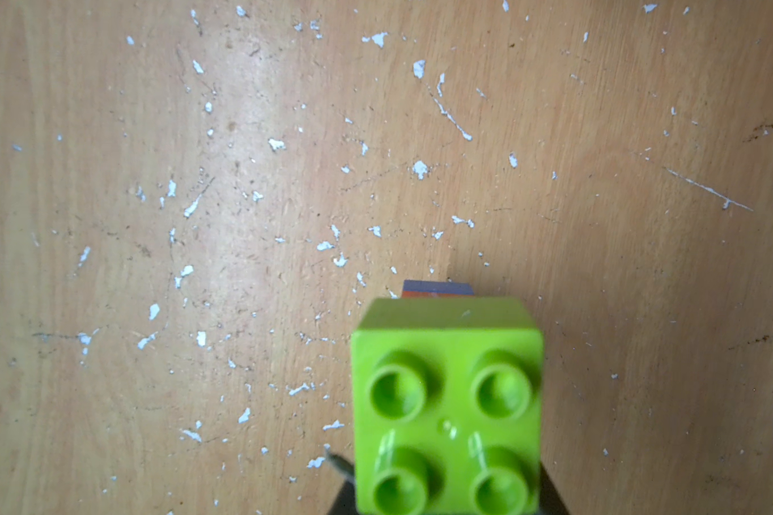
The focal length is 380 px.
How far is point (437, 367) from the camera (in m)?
0.062
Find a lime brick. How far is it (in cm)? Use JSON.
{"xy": [447, 358], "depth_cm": 6.2}
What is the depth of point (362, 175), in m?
0.209
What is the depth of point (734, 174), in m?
0.219
